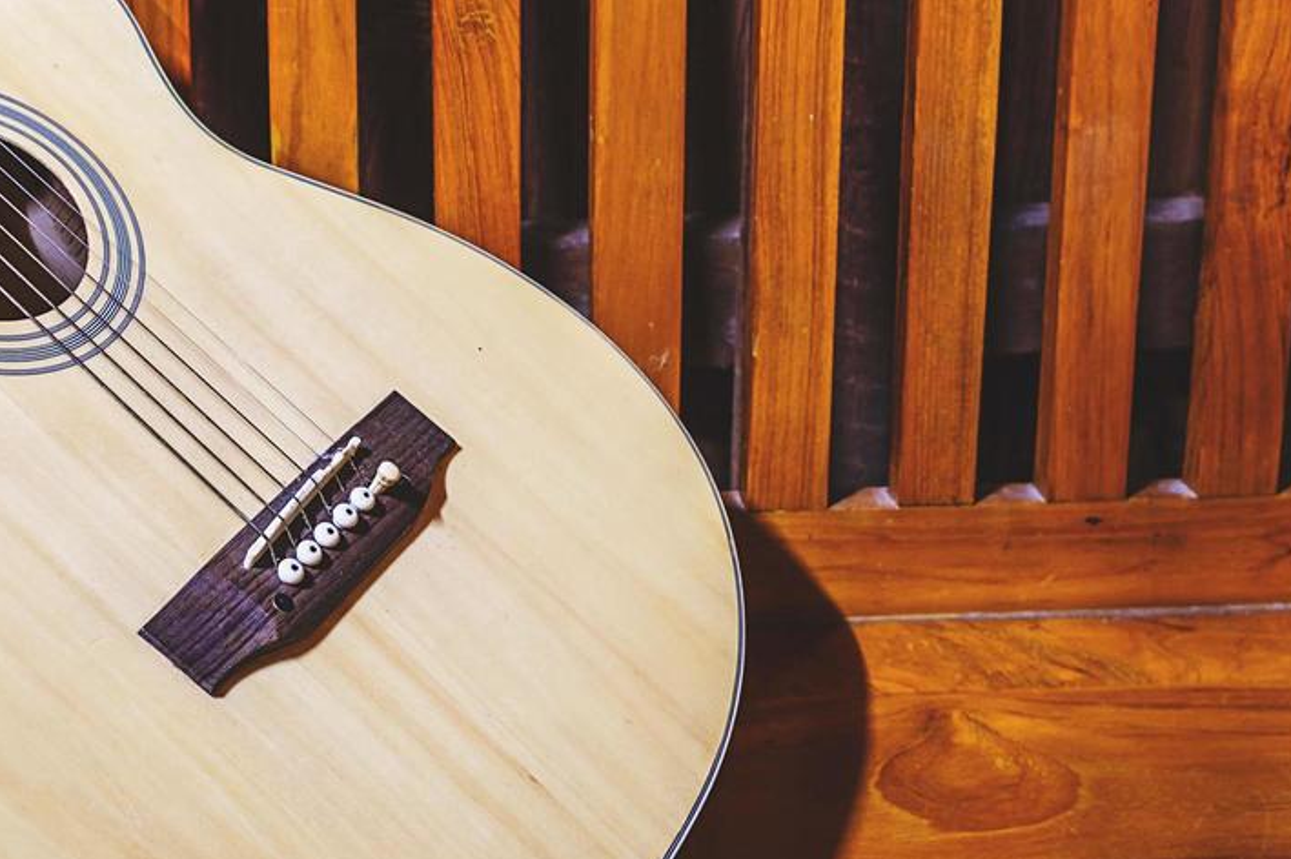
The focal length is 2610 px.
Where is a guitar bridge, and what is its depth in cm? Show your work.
Pixel: (303, 548)
Edges: (177, 666), (434, 423)
Size in pixels = √((434 − 177)² + (666 − 423)²) = 354 px
Real size ≈ 13.4 cm
Depth = focal length × real size ÷ size in pixels = 2610 × 13.4 ÷ 354 = 98.8 cm
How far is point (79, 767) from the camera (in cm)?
91.7
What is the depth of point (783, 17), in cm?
125.2
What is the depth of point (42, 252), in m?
1.09
